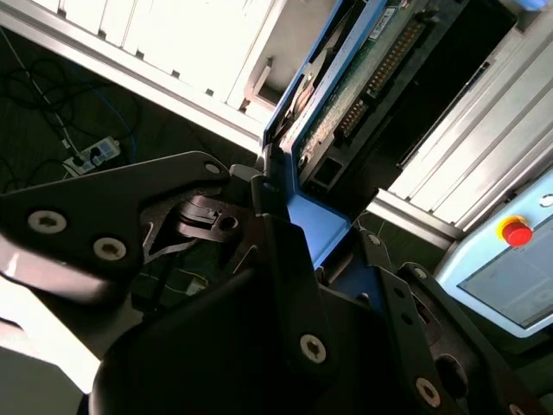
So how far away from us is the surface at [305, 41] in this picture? 33.7 centimeters
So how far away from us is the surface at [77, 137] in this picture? 126.5 centimeters
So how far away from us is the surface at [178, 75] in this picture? 36.5 centimeters
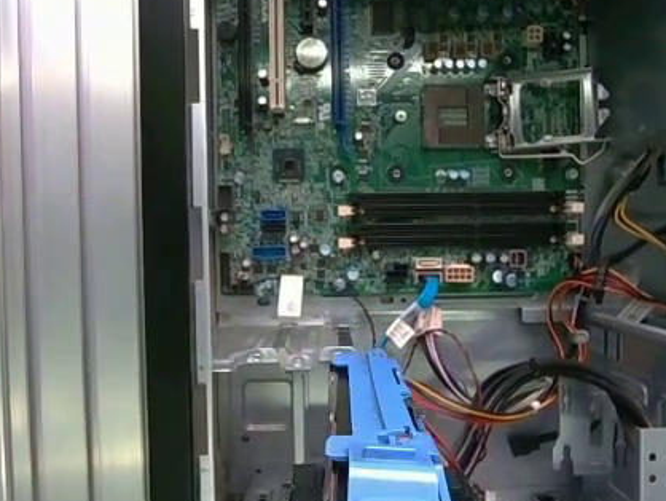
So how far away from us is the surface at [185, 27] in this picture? 26.6 centimeters
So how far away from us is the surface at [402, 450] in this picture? 13.7 centimeters
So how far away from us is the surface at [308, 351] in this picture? 30.0 centimeters
